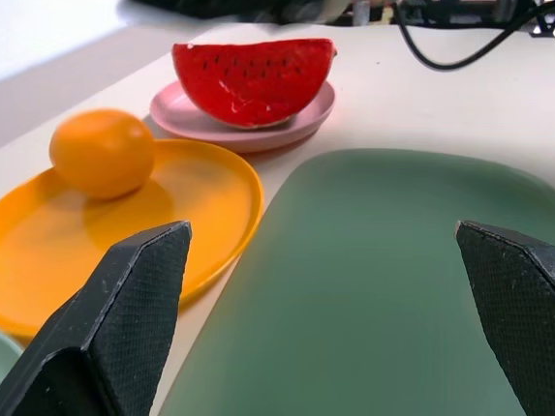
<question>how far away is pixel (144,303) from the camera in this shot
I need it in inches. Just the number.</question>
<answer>2.9</answer>
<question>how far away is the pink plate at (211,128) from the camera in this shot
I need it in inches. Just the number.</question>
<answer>15.2</answer>
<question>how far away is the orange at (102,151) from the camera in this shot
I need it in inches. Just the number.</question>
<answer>10.7</answer>
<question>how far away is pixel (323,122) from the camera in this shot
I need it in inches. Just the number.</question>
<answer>14.6</answer>
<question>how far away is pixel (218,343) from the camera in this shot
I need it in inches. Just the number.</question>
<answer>7.8</answer>
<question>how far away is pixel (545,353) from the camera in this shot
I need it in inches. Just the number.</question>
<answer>2.6</answer>
